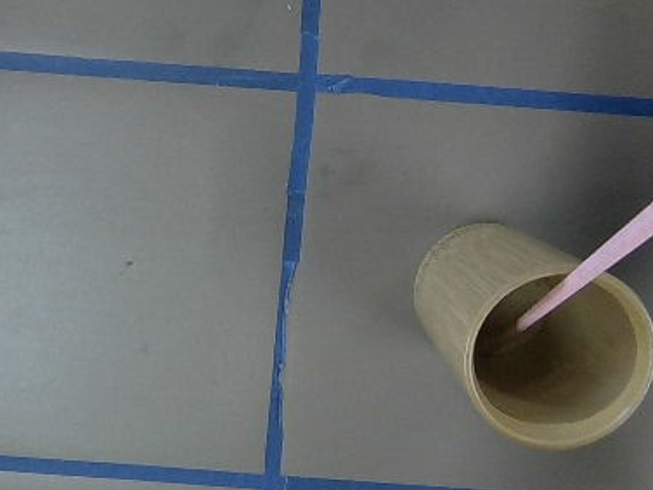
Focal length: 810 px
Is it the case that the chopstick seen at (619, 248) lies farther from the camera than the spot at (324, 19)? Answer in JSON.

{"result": false}

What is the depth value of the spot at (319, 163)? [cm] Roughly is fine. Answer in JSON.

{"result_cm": 46}

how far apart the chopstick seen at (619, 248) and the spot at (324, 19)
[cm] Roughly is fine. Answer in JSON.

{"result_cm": 22}

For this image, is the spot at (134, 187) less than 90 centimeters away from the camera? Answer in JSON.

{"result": true}

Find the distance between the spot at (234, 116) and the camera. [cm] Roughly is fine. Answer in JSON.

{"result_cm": 45}

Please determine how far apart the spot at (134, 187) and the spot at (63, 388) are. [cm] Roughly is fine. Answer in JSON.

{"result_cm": 13}

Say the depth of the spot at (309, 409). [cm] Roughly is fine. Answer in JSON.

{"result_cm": 48}

